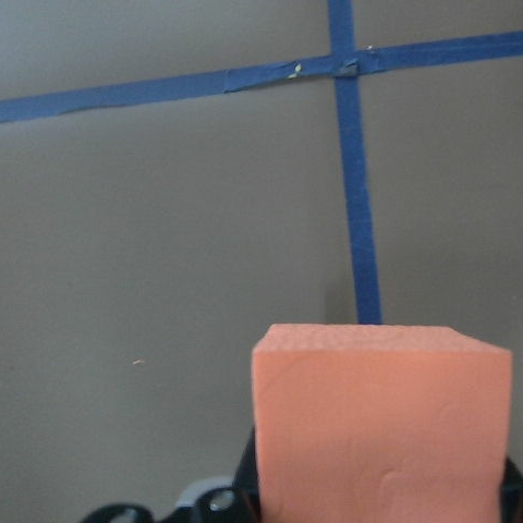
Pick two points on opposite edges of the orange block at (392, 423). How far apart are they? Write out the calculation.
Physical span ≈ 5.8 cm
Opposite edges: (255, 423), (508, 423)
Span in pixels = 508 − 255 = 253 px
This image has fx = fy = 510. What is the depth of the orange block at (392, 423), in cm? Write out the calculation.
Depth = focal length × physical span ÷ span in pixels = 510 × 5.8 ÷ 253 = 11.7 cm
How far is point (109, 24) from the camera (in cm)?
21.2
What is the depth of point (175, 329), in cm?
21.1
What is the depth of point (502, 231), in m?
0.20
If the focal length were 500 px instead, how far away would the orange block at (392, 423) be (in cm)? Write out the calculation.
Depth = focal length × physical span ÷ span in pixels = 500 × 5.8 ÷ 253 = 11.5 cm
